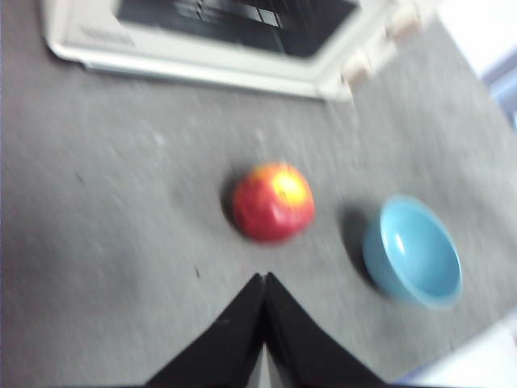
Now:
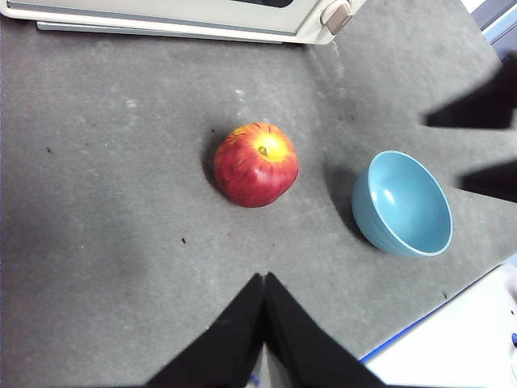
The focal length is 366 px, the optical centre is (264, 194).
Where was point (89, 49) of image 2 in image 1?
[127, 90]
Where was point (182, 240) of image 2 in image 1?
[197, 273]
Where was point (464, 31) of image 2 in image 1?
[473, 91]
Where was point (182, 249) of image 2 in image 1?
[196, 282]
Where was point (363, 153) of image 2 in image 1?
[376, 202]
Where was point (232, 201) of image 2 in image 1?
[247, 239]
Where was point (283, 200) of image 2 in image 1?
[296, 241]
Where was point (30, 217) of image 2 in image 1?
[57, 240]
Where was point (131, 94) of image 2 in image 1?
[161, 133]
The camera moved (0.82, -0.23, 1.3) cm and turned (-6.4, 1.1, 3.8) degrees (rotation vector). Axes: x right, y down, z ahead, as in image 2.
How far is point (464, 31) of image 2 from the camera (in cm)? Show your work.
In image 1: (473, 91)
Lens distortion: small
Corrected for the turn = (473, 91) rotated by (6.4, -1.1, -3.8) degrees = (463, 33)
Shift in y = 33 - 31 = 2 px, too small to triangulate
Depth ≈ 88.4 cm
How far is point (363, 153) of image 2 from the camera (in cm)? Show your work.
In image 1: (376, 202)
Lens distortion: small
Corrected for the turn = (376, 202) rotated by (6.4, -1.1, -3.8) degrees = (368, 154)
Shift in x = 368 - 363 = 5 px, too small to triangulate
Depth ≈ 49.3 cm
